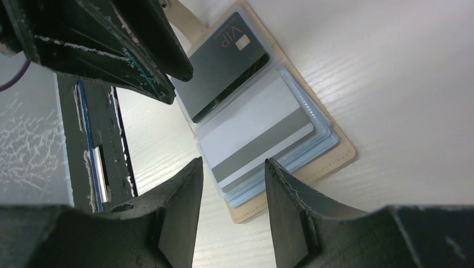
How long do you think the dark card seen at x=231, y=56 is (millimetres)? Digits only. 85
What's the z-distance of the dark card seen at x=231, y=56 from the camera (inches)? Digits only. 7.8
